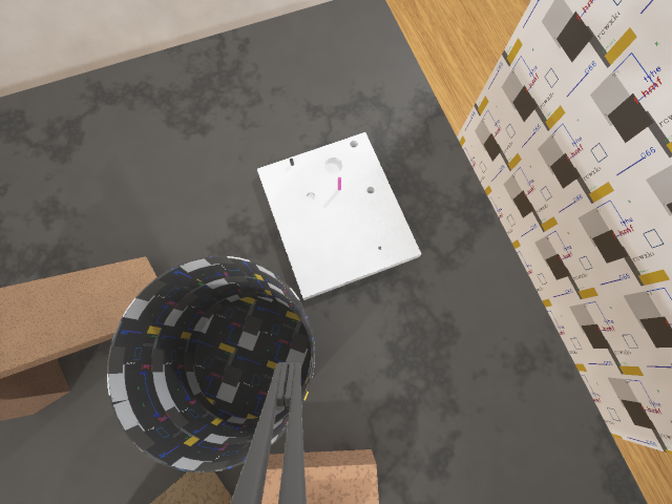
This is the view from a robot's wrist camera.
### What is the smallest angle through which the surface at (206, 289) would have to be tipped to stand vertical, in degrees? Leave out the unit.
5

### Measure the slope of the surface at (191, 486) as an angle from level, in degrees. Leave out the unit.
60

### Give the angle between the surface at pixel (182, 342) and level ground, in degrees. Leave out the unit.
84

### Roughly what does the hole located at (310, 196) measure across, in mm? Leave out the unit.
11

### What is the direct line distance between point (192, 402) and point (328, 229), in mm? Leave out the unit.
226

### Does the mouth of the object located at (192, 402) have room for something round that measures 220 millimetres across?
No

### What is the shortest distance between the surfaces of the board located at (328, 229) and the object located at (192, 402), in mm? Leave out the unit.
15

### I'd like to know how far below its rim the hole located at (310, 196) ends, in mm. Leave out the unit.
5

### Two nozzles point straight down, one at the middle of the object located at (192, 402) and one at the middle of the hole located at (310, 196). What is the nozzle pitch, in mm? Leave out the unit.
190

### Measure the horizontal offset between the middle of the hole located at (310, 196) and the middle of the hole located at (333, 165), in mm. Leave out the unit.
48

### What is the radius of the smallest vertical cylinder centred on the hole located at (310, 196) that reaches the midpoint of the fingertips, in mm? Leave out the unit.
184

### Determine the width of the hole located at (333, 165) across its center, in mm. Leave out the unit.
22

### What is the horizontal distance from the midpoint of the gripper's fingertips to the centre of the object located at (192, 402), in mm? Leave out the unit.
71

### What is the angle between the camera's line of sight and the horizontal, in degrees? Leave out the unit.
74

